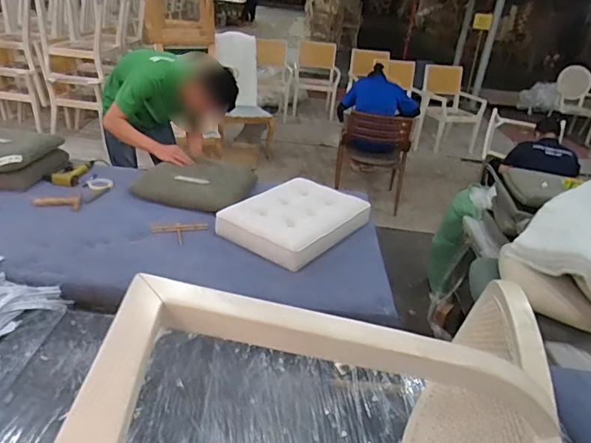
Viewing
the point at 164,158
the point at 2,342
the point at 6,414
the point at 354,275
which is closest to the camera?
the point at 6,414

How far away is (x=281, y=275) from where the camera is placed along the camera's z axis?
1601 millimetres

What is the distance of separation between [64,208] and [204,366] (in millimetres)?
1071

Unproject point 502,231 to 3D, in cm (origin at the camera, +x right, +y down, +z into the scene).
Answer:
(97.0, 4.8, 219.1)

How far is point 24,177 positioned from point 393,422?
5.935 ft

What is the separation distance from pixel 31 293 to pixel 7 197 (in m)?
0.72

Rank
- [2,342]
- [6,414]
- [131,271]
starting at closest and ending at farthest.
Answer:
1. [6,414]
2. [2,342]
3. [131,271]

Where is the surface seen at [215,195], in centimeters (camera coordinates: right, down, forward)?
(-33.4, -10.9, 197.1)

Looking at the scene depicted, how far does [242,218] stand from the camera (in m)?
1.77

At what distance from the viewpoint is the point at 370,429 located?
105.0cm

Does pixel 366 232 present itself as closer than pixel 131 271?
No

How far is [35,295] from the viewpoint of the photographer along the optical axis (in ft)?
4.47

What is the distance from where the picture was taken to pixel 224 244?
1.65 meters

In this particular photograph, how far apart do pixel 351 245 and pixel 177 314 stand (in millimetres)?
1413

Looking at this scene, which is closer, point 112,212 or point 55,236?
point 55,236

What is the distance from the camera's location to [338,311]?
148.3cm

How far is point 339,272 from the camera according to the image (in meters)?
1.66

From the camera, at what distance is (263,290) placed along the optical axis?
5.047 ft

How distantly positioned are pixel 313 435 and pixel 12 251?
120.6cm

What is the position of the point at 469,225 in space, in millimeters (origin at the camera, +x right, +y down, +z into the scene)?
(931, 22, 2502)

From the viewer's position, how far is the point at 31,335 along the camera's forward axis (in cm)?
121.2

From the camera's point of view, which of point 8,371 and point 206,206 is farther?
point 206,206

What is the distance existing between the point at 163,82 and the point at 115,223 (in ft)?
2.99
